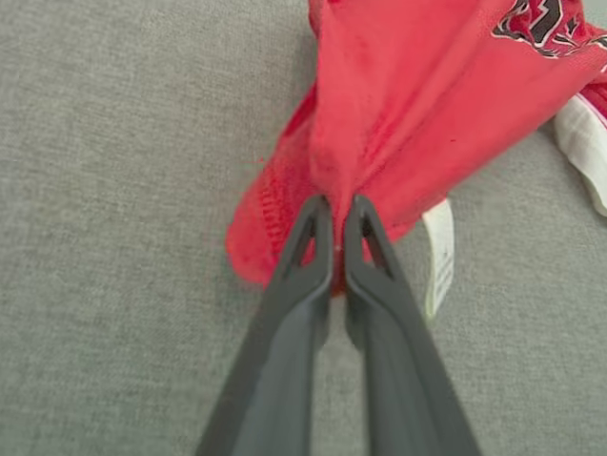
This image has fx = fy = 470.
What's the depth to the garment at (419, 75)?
About 170 mm.
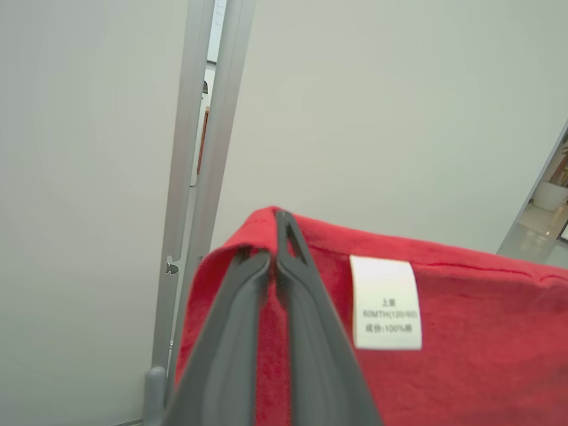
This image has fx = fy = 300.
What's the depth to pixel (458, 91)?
About 634 mm.
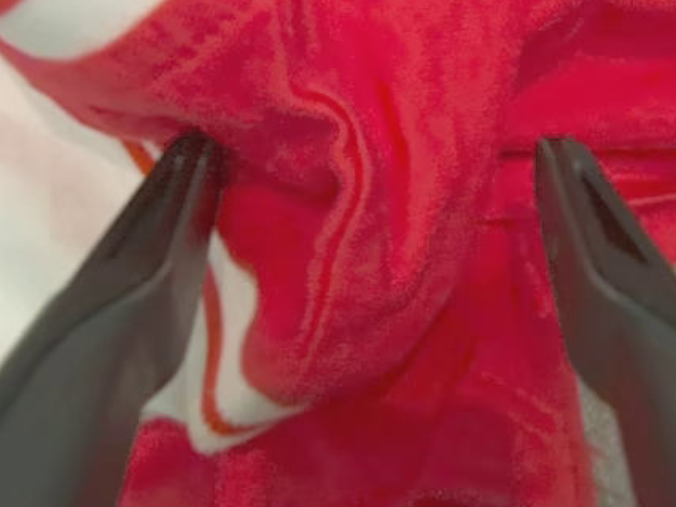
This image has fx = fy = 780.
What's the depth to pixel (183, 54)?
About 76 mm.
